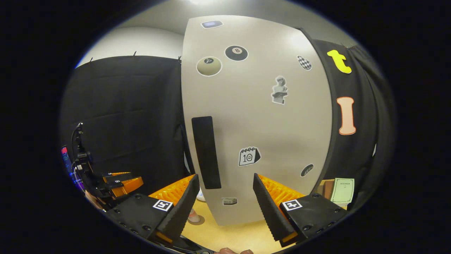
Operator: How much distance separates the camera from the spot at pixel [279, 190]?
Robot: around 9.2 centimetres
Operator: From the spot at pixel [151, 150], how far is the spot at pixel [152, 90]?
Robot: around 57.9 centimetres
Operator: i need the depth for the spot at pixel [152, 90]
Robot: around 76.7 centimetres
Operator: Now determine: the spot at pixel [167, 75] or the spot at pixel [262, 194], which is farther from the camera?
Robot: the spot at pixel [167, 75]
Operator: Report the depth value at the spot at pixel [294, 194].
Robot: around 7.8 centimetres
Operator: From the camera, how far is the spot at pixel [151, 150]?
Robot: around 76.6 centimetres
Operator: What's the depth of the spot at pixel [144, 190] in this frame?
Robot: around 63.2 centimetres
